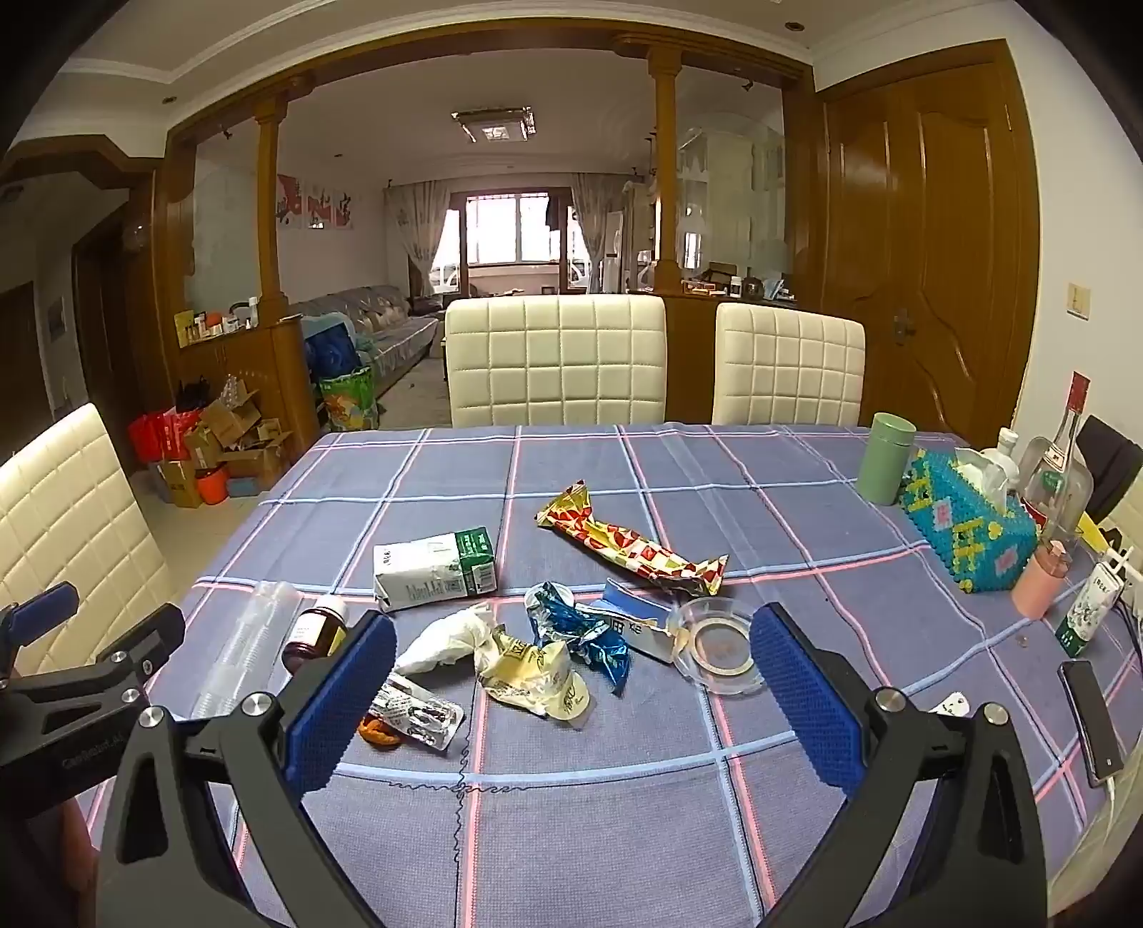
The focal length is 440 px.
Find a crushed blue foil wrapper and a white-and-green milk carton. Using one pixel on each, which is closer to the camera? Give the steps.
Crushed blue foil wrapper: at (579, 631), depth ≈ 30.8 cm
White-and-green milk carton: at (433, 569), depth ≈ 33.9 cm
Depths: 30.8 < 33.9
Closer: crushed blue foil wrapper
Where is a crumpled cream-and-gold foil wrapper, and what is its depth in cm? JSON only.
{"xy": [536, 678], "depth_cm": 26.8}
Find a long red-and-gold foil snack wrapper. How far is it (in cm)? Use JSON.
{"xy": [632, 550], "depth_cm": 40.7}
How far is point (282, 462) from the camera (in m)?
2.103
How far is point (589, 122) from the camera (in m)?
3.237
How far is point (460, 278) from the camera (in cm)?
508.1
